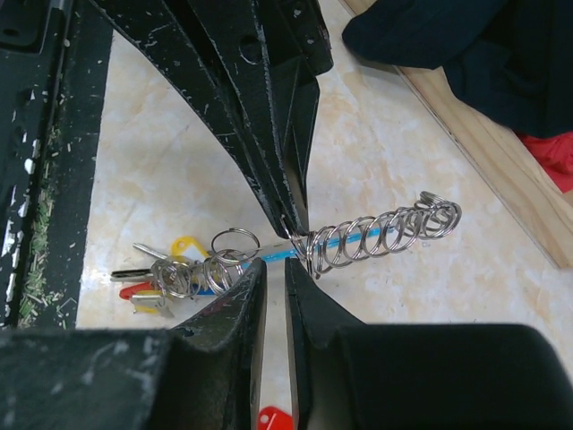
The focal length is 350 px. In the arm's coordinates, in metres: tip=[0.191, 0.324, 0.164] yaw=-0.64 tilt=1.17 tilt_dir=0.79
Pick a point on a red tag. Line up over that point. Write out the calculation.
Red tag: at (269, 412)
Going straight down, the gripper lands at: (221, 289)
Error right in the picture ≈ 0.041 m
Error up in the picture ≈ -0.094 m
Picture right, in the arm's axes = (cos(yaw), sin(yaw)) = (cos(-0.64), sin(-0.64)) = (0.802, -0.597)
Picture up, in the arm's axes = (-sin(yaw), cos(yaw)) = (0.597, 0.802)
Move = error right × picture right + error up × picture up = 0.041 × (0.802, -0.597) + (-0.094) × (0.597, 0.802) = (-0.023, -0.100) m
Goal = tip + move = (0.191, 0.324) + (-0.023, -0.100) = (0.168, 0.224) m
Length of the move = √((-0.023)² + (-0.100)²) = 0.103 m
Lined up before the move (within 0.02 m)? 0.103 ≥ 0.02, so no
